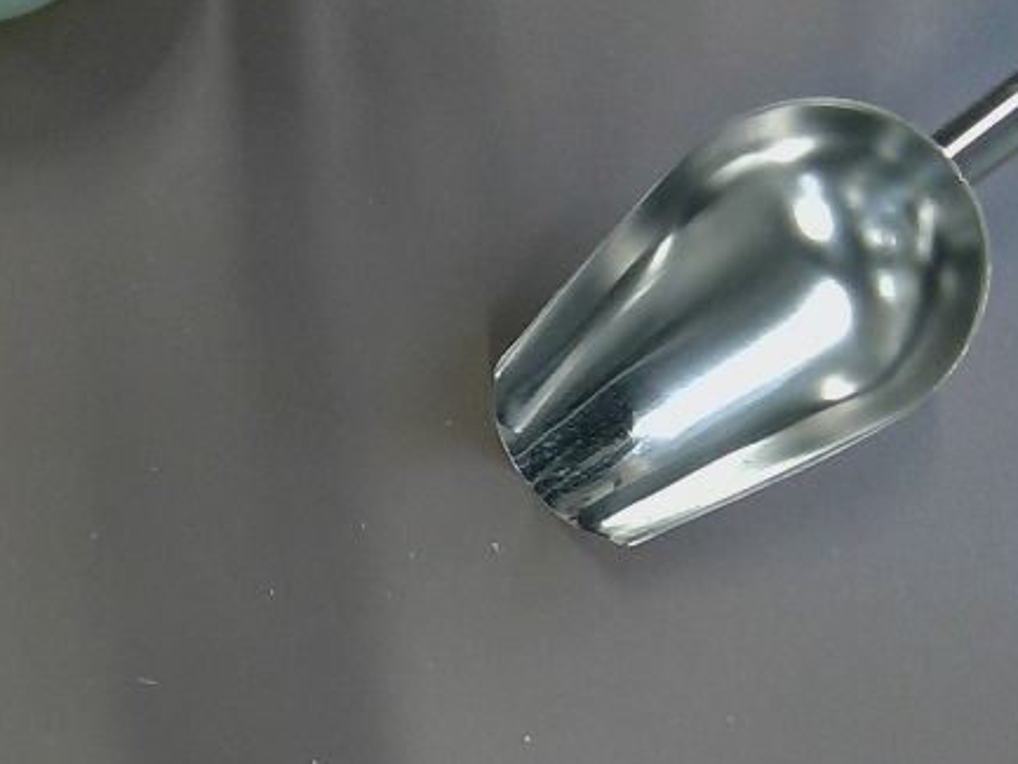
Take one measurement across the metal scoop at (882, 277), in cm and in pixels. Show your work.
Real size ≈ 9.2 cm
Opposite edges: (754, 113), (952, 367)
Apparent size = √((952 − 754)² + (367 − 113)²) = 322 px
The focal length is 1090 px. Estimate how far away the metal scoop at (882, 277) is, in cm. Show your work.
Distance = focal length × real size ÷ apparent size = 1090 × 9.2 ÷ 322 = 31.1 cm
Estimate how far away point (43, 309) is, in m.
0.36
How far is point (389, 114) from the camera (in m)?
0.36
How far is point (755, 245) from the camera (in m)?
0.32
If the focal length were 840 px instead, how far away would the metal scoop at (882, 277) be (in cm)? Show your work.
Distance = focal length × real size ÷ apparent size = 840 × 9.2 ÷ 322 = 24.0 cm
